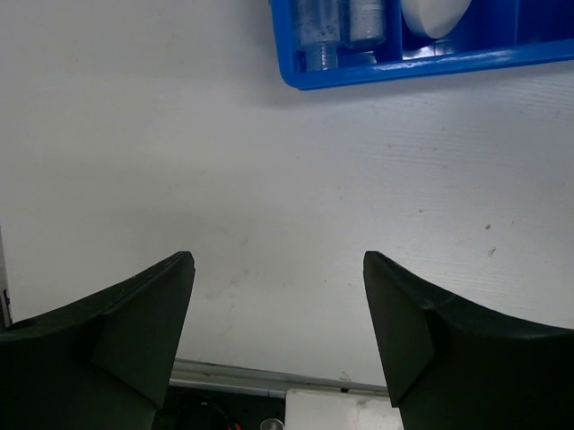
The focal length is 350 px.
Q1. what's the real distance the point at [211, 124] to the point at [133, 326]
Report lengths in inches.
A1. 11.2

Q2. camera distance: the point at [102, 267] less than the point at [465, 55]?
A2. no

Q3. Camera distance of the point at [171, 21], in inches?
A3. 12.8

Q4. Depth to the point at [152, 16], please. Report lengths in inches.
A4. 12.8

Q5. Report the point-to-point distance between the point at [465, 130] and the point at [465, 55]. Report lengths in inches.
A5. 4.2

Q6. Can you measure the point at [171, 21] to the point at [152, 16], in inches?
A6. 0.7

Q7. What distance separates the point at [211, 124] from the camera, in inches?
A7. 13.7

